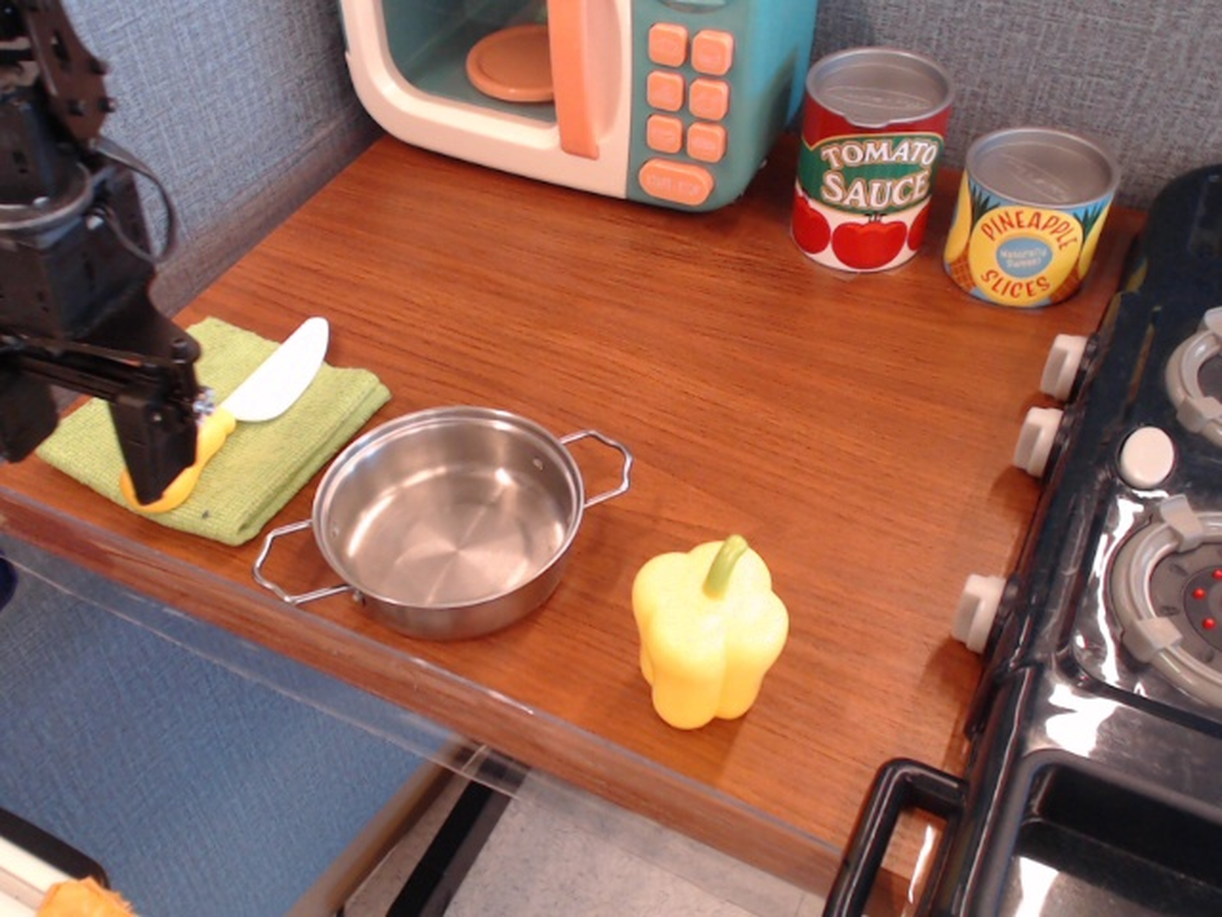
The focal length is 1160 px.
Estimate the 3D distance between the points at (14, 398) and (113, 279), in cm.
6.6
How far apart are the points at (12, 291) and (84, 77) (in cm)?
6.9
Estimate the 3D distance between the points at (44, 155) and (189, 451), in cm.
11.5
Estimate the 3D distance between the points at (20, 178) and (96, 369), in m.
0.071
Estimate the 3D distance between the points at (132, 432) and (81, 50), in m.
0.116
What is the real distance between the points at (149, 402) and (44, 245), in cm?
5.5
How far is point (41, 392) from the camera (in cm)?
41.4
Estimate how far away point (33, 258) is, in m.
0.342
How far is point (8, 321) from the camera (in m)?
0.364
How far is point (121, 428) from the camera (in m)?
0.374
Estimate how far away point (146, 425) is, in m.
0.369
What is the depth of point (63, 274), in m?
0.351
